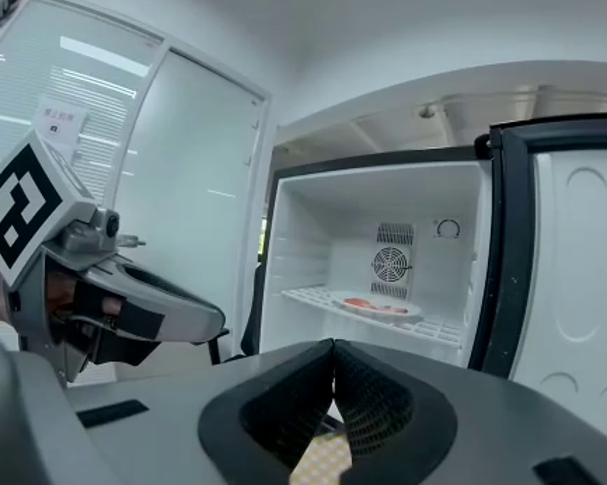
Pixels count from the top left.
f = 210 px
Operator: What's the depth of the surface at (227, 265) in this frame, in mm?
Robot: 1613mm
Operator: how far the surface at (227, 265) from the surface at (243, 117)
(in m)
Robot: 1.186m
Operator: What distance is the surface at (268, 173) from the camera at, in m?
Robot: 1.767m
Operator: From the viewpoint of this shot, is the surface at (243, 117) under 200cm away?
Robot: yes
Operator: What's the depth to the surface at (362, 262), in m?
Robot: 0.511m
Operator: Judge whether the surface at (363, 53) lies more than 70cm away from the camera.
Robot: yes
